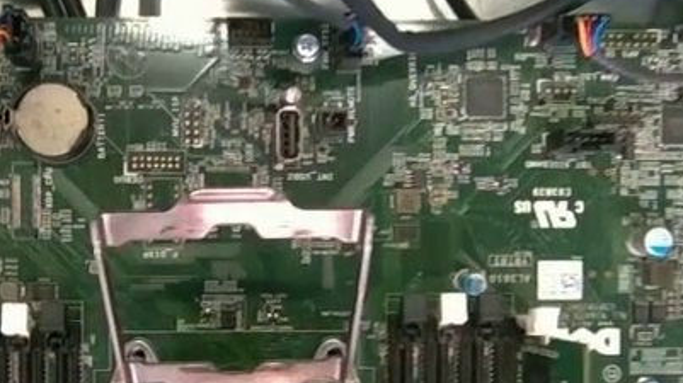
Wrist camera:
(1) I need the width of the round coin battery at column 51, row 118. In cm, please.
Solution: ~2.0 centimeters
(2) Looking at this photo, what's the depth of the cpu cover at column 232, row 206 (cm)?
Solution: ~19.2 centimeters
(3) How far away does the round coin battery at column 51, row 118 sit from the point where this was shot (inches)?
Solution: ~7.3 inches
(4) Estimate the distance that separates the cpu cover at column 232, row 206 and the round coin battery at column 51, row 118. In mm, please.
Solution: ~55 millimeters
